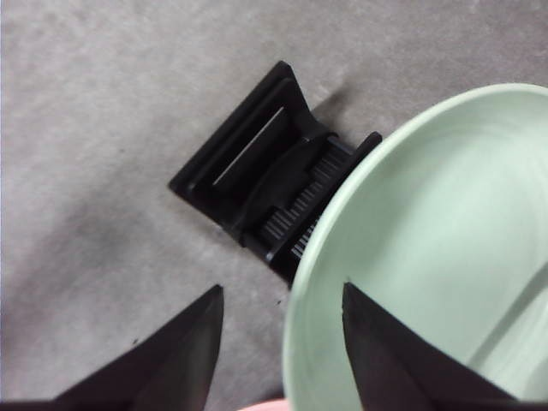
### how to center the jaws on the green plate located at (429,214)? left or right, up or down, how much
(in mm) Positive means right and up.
(69, 2)

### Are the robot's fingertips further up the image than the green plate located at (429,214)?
no

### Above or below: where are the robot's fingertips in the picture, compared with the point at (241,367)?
above

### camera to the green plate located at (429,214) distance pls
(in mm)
183

